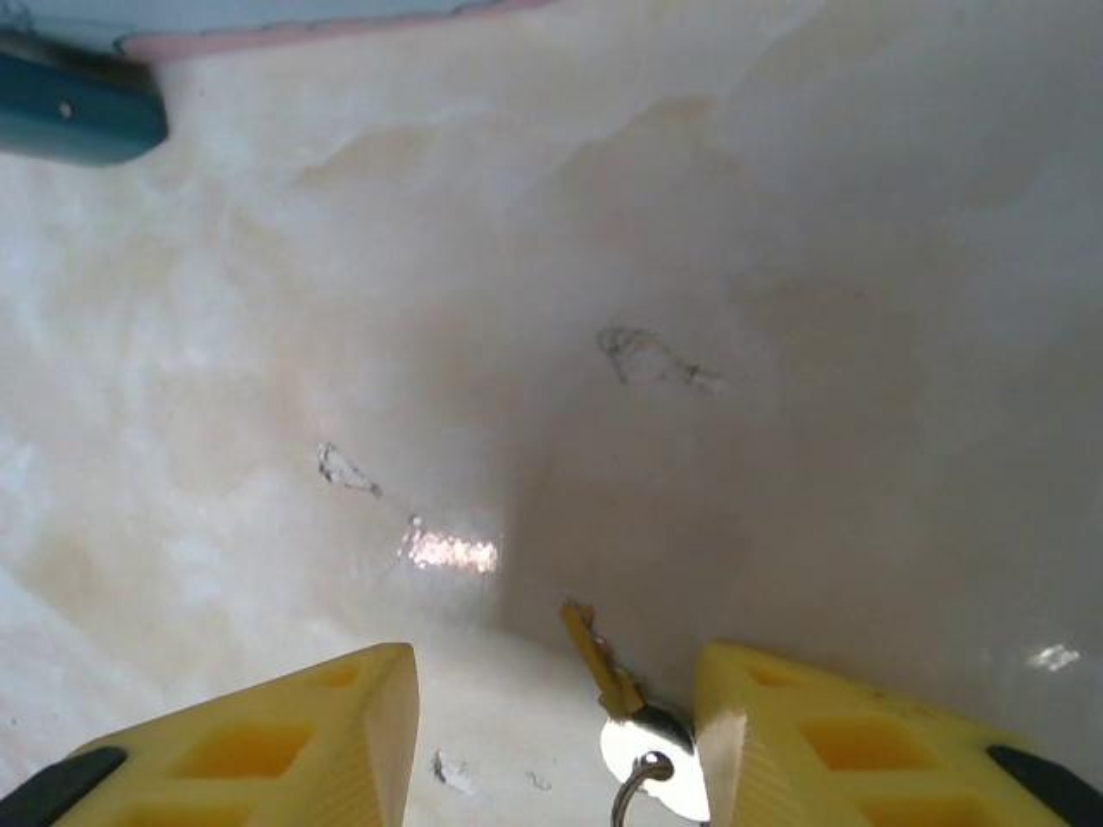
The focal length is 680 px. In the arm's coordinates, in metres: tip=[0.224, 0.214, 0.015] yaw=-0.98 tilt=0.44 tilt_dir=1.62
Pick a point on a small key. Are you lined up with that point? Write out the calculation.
Small key: at (605, 667)
Spot straight below the gripper: (573, 651)
Error right in the image ≈ 0.005 m
Error up in the image ≈ -0.001 m
Image right, in the arm's axes = (cos(yaw), sin(yaw)) = (cos(-0.98), sin(-0.98)) = (0.557, -0.830)
Image up, in the arm's axes = (-sin(yaw), cos(yaw)) = (0.830, 0.557)
Move = error right × image right + error up × image up = 0.005 × (0.557, -0.830) + (-0.001) × (0.830, 0.557) = (0.002, -0.005) m
New position = tip + move = (0.224, 0.214) + (0.002, -0.005) = (0.226, 0.209) m
Length of the move = √(0.002² + (-0.005)²) = 0.005 m
Lined up (within 0.02 m)? 0.005 < 0.02, so yes
